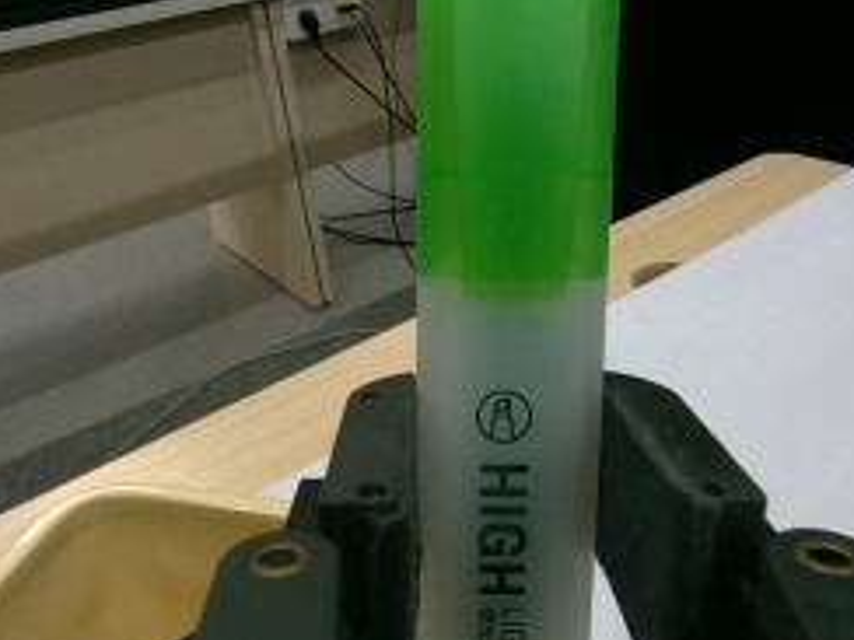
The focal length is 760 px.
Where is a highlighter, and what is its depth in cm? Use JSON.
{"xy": [519, 22], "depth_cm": 7.7}
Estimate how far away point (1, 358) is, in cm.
183.1
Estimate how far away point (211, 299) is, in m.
1.985
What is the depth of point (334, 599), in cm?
6.4
